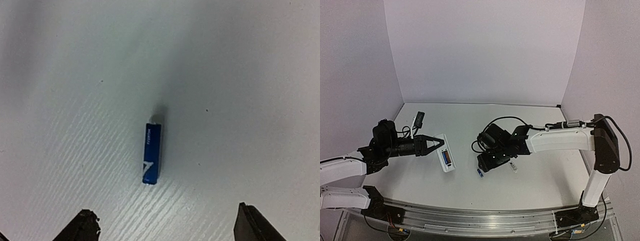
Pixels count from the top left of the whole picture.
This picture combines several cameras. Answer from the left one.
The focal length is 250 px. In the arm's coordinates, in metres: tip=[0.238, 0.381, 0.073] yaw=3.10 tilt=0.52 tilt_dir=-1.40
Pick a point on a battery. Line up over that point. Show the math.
Battery: pixel (151, 153)
Spot straight below the gripper: (179, 174)
Error right in the picture: about -0.018 m
Error up in the picture: about 0.016 m
Picture right, in the arm's axes = (cos(yaw), sin(yaw)) = (cos(3.10), sin(3.10)) = (-0.999, 0.042)
Picture up, in the arm's axes = (-sin(yaw), cos(yaw)) = (-0.042, -0.999)
Move = error right * picture right + error up * picture up = -0.018 * (-0.999, 0.042) + 0.016 * (-0.042, -0.999) = (0.017, -0.017) m
Goal = tip + move = (0.238, 0.381) + (0.017, -0.017) = (0.255, 0.364) m
Distance to move = sqrt(0.017^2 + (-0.017)^2) = 0.024 m
Lined up before the move (within 0.02 m)? 0.024 >= 0.02, so no
